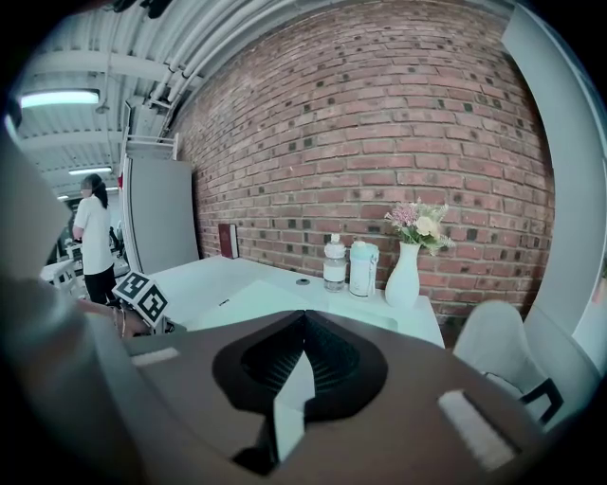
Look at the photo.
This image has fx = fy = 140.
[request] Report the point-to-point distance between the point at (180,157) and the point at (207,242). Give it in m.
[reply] Roughly 1.183 m.
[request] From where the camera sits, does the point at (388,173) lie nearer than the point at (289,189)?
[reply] Yes.
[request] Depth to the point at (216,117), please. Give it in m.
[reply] Estimated at 0.808 m.
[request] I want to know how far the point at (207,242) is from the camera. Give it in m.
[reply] Its depth is about 1.116 m.
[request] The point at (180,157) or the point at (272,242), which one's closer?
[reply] I'd say the point at (272,242).
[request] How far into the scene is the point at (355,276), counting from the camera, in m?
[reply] Estimated at 0.421 m.
